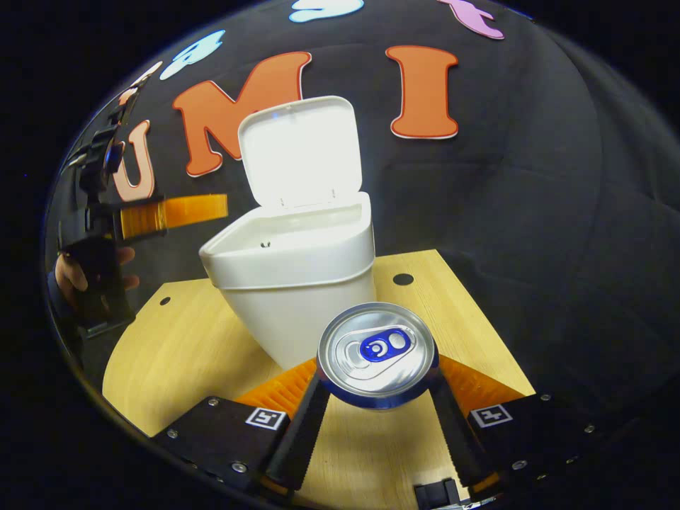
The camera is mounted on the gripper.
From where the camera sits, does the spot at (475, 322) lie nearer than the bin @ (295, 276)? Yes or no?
no
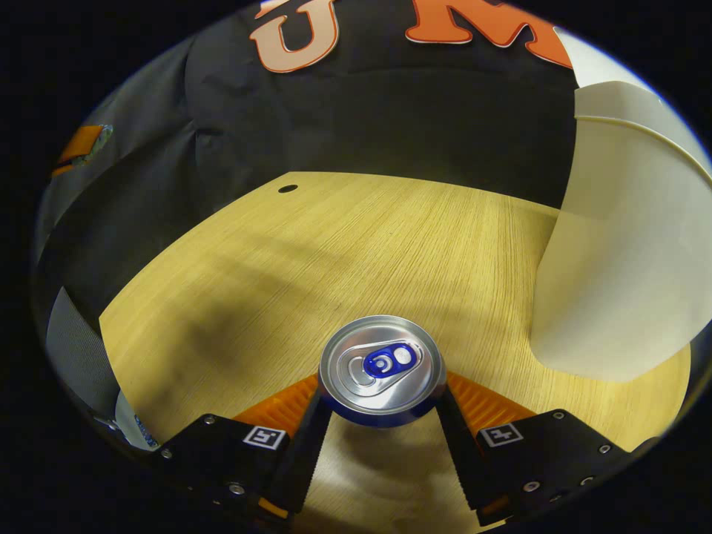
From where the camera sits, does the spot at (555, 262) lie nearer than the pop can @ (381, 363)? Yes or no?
no
